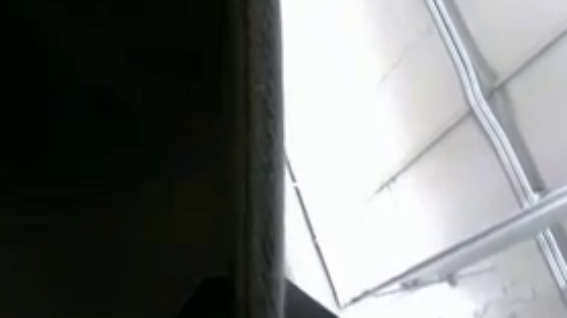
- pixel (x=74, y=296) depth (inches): 5.6
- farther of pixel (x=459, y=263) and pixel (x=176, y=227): pixel (x=459, y=263)
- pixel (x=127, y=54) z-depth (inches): 5.4
